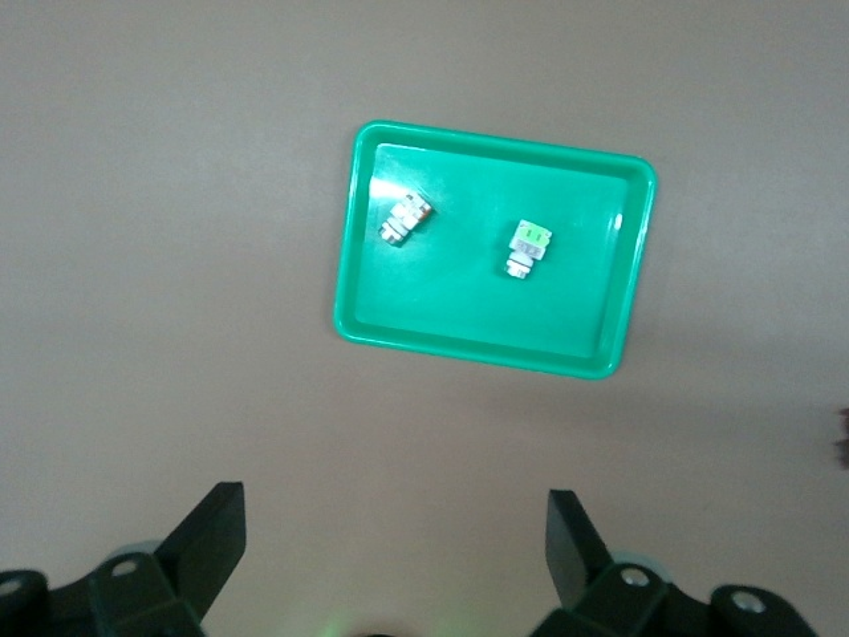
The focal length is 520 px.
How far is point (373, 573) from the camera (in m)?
0.679
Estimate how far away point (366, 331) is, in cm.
61.5
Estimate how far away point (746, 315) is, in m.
0.603
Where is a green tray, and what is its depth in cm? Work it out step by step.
Pixel: (438, 292)
Edge pixels: (345, 228), (637, 271)
Size in the image = √((637 − 345)² + (271 − 228)²) = 295 px
True size ≈ 33.4 cm
Depth = focal length × true size ÷ size in the image = 520 × 33.4 ÷ 295 = 58.9 cm
